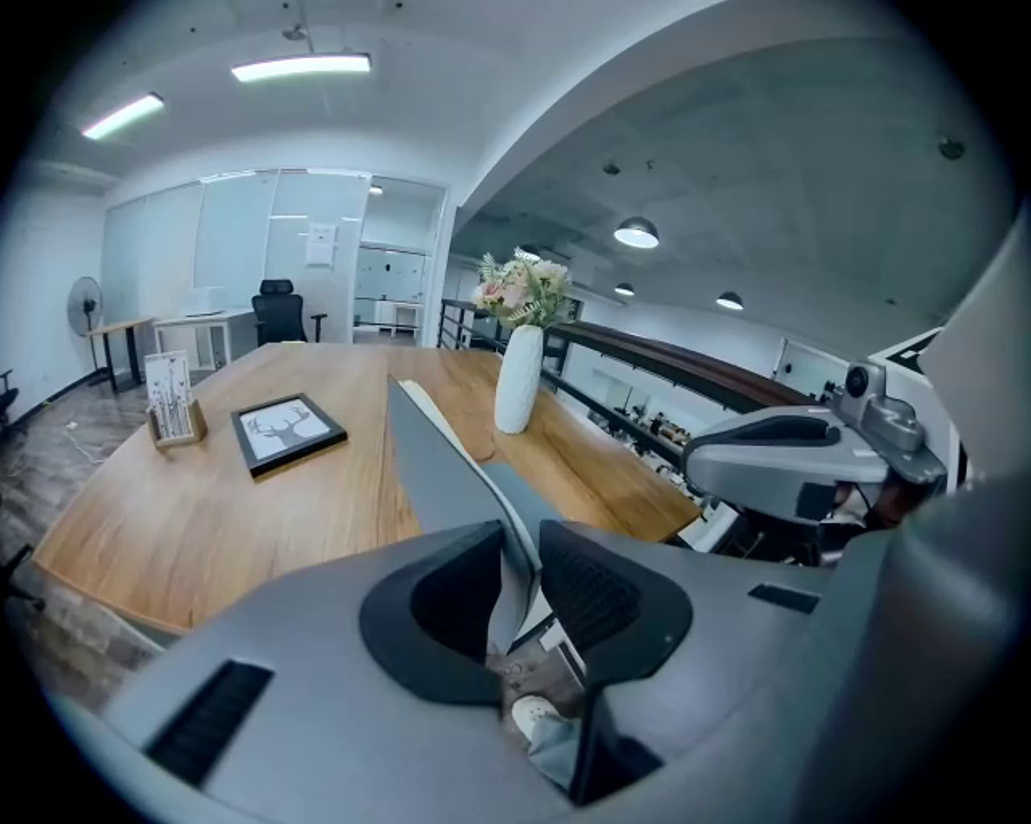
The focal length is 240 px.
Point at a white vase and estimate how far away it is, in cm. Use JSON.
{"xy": [519, 380], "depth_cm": 42.5}
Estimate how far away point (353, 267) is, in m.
2.384
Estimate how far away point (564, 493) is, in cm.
34.2
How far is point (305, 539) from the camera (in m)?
0.181
